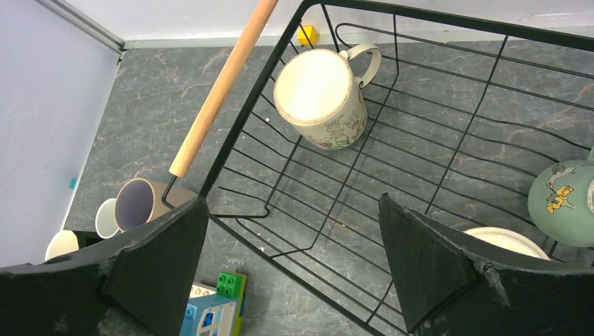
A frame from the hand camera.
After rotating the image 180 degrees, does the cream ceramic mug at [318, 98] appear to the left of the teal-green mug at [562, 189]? No
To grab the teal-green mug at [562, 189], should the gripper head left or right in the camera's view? Right
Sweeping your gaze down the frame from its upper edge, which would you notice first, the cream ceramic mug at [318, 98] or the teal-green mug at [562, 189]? The cream ceramic mug
